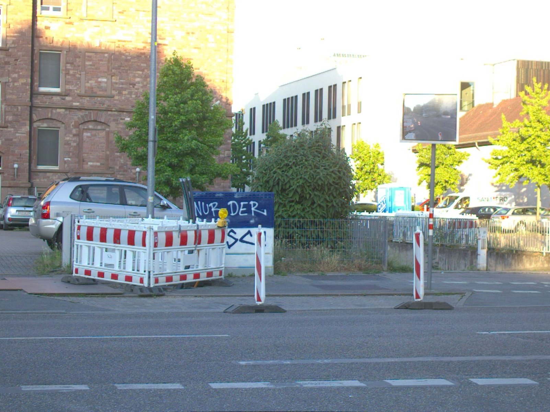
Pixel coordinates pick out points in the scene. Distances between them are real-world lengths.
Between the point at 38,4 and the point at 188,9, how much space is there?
759cm

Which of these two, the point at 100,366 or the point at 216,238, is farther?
the point at 216,238

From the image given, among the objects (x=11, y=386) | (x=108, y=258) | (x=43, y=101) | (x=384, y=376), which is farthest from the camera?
(x=43, y=101)

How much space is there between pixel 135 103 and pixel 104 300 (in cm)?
4198

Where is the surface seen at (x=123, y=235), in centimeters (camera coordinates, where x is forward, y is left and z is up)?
(1959, 253, -49)

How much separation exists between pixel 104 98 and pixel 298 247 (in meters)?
35.6

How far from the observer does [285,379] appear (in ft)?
30.6

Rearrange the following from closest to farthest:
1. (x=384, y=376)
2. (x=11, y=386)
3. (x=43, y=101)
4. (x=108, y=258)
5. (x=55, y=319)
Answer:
1. (x=11, y=386)
2. (x=384, y=376)
3. (x=55, y=319)
4. (x=108, y=258)
5. (x=43, y=101)

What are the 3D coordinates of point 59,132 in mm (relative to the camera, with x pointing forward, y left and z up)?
(58636, 10725, 3659)

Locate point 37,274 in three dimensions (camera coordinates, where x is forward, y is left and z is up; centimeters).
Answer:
(2155, 436, -126)

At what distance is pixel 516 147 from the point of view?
2904 inches

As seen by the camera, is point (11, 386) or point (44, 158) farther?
point (44, 158)

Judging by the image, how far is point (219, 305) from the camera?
18018mm

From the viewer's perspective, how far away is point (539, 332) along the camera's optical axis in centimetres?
1397

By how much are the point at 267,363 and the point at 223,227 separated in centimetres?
998

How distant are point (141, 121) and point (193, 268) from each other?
32.5 m

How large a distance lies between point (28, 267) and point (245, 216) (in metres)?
4.39

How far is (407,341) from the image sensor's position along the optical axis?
12563 mm

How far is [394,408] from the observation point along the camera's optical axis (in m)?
8.16

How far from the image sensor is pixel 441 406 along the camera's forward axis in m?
8.31

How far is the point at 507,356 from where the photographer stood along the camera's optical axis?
37.2 ft

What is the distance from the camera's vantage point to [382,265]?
79.3 ft

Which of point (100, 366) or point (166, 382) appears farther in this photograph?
point (100, 366)
